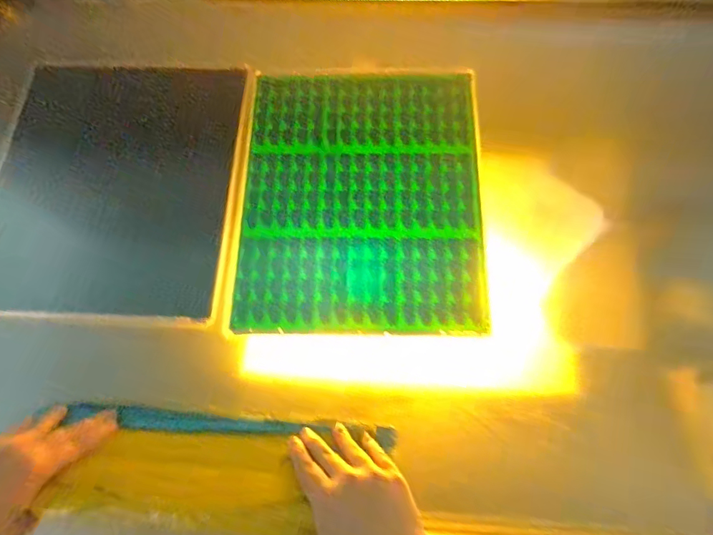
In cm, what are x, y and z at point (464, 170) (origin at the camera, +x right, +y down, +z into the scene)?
(14.9, -13.4, 58.3)

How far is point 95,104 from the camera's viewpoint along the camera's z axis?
2.367 ft

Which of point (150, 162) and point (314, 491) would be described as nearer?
point (314, 491)

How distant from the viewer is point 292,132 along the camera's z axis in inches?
24.13

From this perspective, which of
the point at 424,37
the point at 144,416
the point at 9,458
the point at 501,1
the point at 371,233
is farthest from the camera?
the point at 424,37

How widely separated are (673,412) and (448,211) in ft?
1.818

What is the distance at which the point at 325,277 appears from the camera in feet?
1.803

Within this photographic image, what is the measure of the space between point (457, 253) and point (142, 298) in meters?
0.656

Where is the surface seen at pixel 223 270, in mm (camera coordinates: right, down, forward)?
(-174, 4, 554)

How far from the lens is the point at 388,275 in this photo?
1.779ft

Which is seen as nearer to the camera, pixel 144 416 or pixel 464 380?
pixel 144 416

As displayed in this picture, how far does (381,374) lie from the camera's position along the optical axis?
0.766m

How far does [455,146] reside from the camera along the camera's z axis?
59.7 cm

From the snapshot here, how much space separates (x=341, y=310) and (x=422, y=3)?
557 millimetres

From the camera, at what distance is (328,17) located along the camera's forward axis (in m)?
0.802

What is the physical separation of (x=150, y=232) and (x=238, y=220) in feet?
1.264

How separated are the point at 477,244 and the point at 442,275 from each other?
0.203ft

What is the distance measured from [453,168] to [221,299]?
0.357 metres

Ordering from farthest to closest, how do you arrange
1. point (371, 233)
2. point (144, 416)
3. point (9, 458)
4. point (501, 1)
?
point (501, 1)
point (371, 233)
point (144, 416)
point (9, 458)

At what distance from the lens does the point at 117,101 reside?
2.447ft

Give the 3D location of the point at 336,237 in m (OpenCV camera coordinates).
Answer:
(-0.026, -0.040, 0.564)

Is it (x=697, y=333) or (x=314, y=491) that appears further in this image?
(x=697, y=333)

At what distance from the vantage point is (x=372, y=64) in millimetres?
815
